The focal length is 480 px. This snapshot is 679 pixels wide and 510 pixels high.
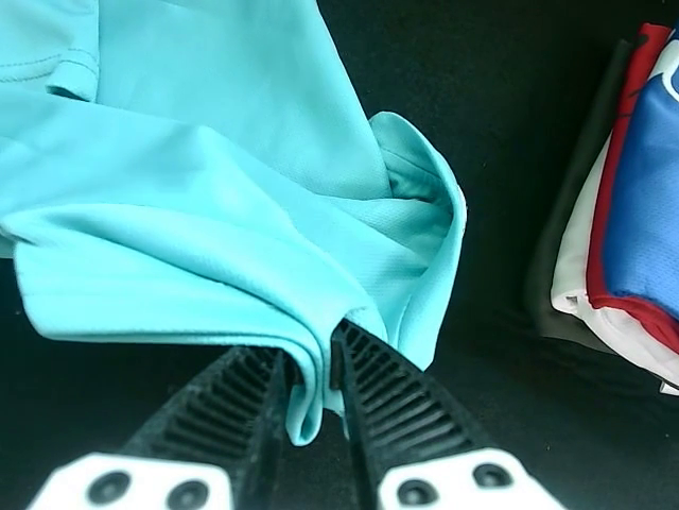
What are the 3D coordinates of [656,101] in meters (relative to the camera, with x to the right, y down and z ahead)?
(0.128, -0.058, 0.192)

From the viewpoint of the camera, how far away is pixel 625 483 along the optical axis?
258 mm

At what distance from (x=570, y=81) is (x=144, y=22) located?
0.699 feet

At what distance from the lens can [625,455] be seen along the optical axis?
0.848 feet

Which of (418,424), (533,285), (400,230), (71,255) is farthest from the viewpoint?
(533,285)

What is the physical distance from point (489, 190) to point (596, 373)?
0.370ft

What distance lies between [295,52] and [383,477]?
6.73 inches

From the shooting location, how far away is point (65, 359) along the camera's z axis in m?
0.216

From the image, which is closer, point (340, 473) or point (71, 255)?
point (71, 255)

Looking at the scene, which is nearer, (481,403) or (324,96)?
(324,96)

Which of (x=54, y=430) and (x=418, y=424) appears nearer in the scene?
(x=418, y=424)

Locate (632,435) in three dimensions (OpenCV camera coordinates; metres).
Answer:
(0.161, 0.101, 0.259)

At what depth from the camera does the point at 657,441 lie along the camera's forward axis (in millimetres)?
262

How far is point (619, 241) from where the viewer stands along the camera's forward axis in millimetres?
168

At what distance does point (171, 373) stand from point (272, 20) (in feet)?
0.528

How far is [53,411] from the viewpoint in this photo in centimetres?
21.6

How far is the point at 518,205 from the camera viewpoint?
9.94 inches

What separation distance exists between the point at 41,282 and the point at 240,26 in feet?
0.442

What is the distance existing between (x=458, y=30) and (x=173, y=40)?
142 millimetres

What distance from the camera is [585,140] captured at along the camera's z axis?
24.8 cm

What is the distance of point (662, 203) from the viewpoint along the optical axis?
0.544 feet

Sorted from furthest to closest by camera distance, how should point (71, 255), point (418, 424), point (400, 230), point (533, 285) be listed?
point (533, 285) > point (400, 230) > point (71, 255) > point (418, 424)

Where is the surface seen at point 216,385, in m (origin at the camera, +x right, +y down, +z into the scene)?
(-0.024, 0.028, 0.100)
